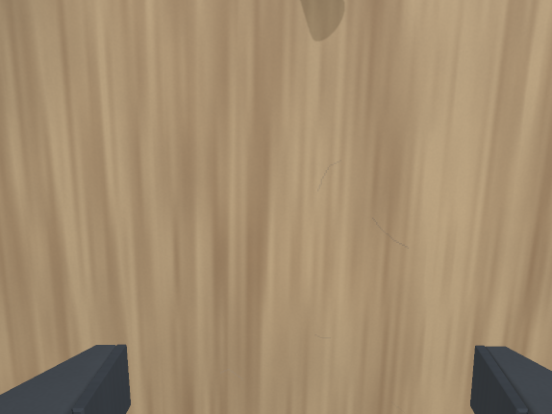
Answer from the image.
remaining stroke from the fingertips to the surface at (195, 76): 5.2 centimetres.
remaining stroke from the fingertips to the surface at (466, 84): 5.3 centimetres.
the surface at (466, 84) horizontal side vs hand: Right.
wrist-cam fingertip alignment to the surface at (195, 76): 3.2 centimetres to the left; 7.0 centimetres up.
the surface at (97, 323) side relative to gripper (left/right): Left.
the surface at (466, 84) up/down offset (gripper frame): 6.8 centimetres up.
